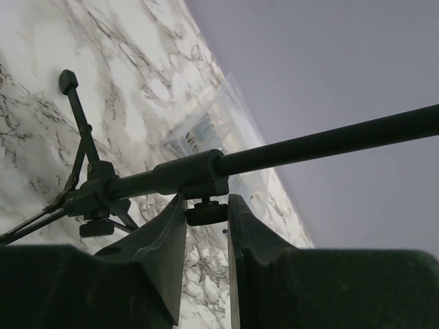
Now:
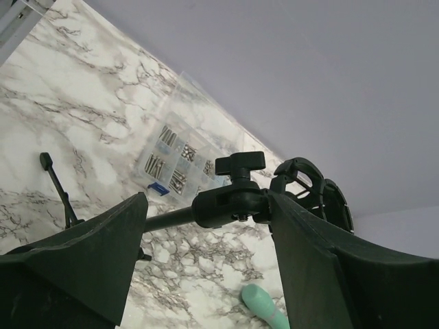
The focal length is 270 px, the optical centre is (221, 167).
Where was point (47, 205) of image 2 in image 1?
[59, 126]
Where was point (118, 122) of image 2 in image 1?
[163, 83]
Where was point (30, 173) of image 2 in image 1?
[54, 78]
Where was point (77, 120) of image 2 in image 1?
[125, 56]
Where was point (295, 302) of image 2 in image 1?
on the gripper
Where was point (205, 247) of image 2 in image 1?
[214, 266]
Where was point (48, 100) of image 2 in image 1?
[103, 19]
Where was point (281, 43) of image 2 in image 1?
[344, 70]
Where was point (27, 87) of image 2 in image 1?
out of view
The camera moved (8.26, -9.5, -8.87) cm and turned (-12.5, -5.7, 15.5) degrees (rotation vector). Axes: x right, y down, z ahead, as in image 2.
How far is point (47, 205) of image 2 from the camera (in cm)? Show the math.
Same point in image 1: (59, 126)
Lens distortion: small
Without the rotation = (59, 126) rotated by (12.5, 5.7, -15.5) degrees = (75, 109)
Disparity in y = 109 - 205 = -96 px
Pixels from centre = 109 - 167 = -58 px
Depth = (focal length * move down - pixels from centre * move ahead) / disparity = (270 * (-9.5) - (-58) * (-8.87)) / (-96) = (-2565 - 514.46) / (-96) = -3079.46 / (-96) = 32.1 cm
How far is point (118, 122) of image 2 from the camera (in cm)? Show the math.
Same point in image 1: (163, 83)
Lens distortion: small
Without the rotation = (163, 83) rotated by (12.5, 5.7, -15.5) degrees = (157, 33)
Disparity in y = 33 - 122 = -89 px
Pixels from centre = 33 - 167 = -134 px
Depth = (focal length * move down - pixels from centre * move ahead) / disparity = (270 * (-9.5) - (-134) * (-8.87)) / (-89) = (-2565 - 1188.58) / (-89) = -3753.58 / (-89) = 42.2 cm
